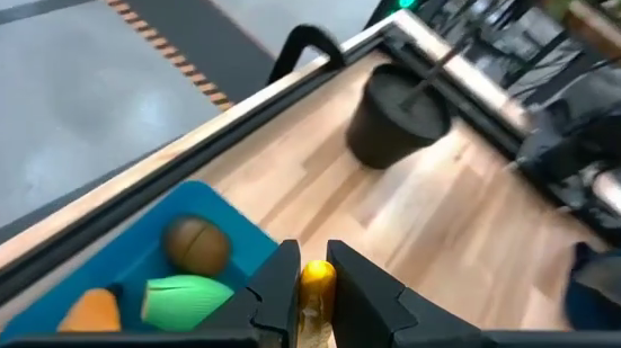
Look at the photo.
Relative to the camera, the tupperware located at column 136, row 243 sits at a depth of 31.1 cm.
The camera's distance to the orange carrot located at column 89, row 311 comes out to 27.0 cm.
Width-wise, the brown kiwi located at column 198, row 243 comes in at 5.8 cm.
